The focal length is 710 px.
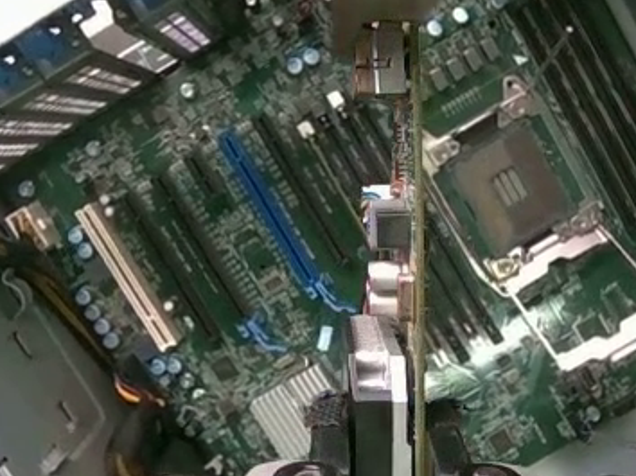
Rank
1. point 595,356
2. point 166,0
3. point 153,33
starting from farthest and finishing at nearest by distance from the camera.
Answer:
point 595,356 > point 153,33 > point 166,0

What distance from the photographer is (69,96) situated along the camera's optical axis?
304 millimetres

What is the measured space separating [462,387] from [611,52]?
196 mm

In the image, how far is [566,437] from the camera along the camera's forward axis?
39.1cm

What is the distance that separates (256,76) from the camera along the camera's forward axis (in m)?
0.368

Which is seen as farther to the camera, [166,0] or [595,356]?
[595,356]

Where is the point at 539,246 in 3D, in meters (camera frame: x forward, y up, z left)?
(0.372, -0.005, -0.118)

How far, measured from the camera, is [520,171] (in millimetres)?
370

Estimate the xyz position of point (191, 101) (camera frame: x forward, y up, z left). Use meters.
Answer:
(0.370, 0.072, 0.066)

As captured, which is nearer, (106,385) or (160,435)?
(160,435)

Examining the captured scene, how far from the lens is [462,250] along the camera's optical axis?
0.377 metres

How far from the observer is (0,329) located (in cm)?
32.2

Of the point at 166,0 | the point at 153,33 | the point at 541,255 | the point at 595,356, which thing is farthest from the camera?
the point at 541,255

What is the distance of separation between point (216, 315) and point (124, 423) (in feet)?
0.249

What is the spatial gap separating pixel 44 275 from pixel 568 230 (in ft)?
0.898

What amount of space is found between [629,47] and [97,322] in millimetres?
316

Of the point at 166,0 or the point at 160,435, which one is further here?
the point at 160,435

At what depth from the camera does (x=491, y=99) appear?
36.6cm

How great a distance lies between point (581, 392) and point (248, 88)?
244 mm

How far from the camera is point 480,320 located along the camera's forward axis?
380mm

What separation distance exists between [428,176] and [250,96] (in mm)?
103

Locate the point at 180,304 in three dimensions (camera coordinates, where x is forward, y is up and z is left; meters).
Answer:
(0.382, -0.035, 0.073)

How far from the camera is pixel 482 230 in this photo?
1.229 feet
